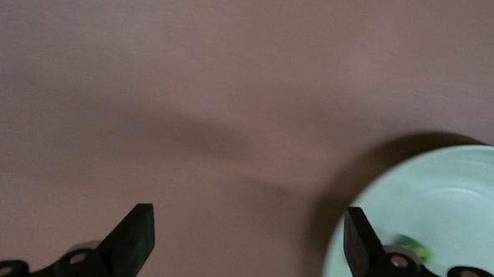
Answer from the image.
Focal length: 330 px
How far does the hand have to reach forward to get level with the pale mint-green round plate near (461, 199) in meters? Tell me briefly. Still 0.082 m.
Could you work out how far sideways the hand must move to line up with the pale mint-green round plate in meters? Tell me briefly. Roughly 0.158 m to the right.
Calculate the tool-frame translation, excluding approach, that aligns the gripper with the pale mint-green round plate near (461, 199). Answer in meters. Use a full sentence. The gripper should go 0.158 m to the right and 0.023 m down.
